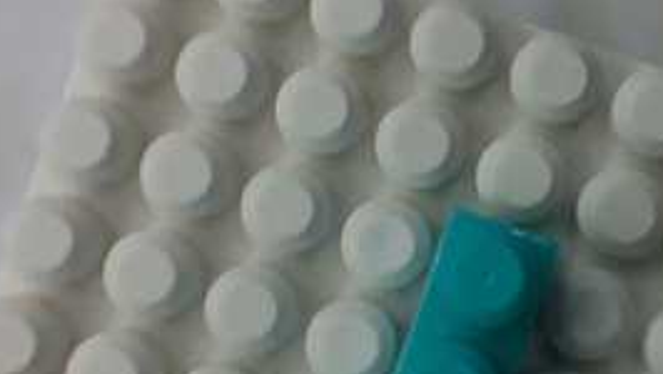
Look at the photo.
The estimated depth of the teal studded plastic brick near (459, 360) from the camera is 0.300 metres.
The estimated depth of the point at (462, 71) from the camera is 0.333 metres.
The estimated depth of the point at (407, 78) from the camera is 0.343 metres.
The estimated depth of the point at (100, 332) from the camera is 0.346 metres.
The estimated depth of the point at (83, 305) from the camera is 0.355 metres.
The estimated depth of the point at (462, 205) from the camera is 0.340 metres.
